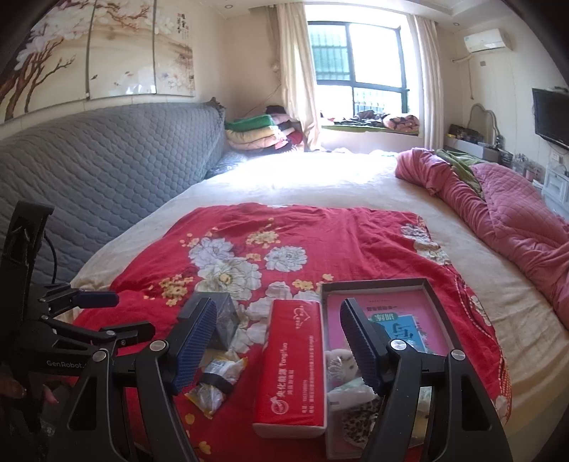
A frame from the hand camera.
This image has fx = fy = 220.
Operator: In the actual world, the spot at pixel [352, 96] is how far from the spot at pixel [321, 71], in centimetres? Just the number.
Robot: 64.8
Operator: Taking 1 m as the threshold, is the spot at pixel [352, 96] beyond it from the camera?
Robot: Yes
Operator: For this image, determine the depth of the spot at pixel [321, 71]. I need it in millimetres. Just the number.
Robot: 2656
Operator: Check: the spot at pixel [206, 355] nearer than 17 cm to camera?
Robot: No
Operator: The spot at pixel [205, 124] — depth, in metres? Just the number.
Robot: 1.454
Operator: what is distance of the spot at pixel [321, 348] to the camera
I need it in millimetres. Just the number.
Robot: 235
